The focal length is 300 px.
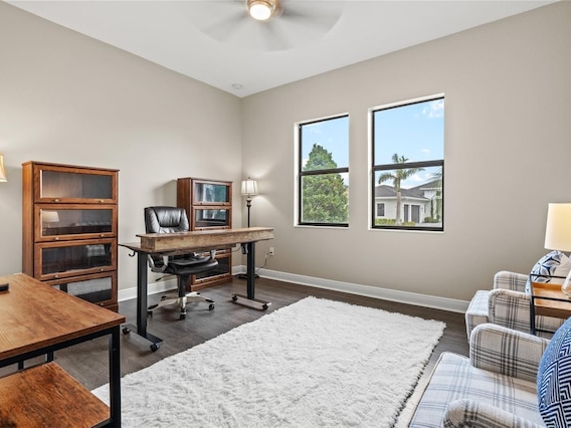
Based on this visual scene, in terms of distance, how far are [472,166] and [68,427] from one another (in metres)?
3.60

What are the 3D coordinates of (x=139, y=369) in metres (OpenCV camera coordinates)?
(-1.00, 1.06, 2.09)

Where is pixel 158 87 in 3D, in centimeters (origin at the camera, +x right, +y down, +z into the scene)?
(-168, -167, 403)

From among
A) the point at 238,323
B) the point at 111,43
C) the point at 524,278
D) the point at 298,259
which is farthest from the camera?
the point at 298,259

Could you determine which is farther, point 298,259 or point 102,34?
point 298,259

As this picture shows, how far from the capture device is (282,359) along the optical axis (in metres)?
2.19

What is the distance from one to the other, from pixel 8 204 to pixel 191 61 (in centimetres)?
256

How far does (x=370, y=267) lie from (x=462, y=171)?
153 cm

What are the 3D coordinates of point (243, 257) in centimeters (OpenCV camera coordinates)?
(-69, 73, 506)

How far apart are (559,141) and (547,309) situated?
2.03 m

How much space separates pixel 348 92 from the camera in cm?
397

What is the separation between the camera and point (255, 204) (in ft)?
16.6

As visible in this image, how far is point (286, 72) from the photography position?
422cm

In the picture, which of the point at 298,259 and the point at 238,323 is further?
the point at 298,259

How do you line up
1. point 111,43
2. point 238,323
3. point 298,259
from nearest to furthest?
1. point 238,323
2. point 111,43
3. point 298,259

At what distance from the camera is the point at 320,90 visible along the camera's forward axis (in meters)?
4.24

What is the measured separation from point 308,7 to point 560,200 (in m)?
2.74

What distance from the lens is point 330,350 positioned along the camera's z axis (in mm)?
2324

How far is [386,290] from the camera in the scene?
364 centimetres

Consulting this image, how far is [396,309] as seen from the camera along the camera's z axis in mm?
3243

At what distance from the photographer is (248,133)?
5.10 m

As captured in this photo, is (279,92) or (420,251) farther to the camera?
(279,92)

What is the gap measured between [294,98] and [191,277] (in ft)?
9.68
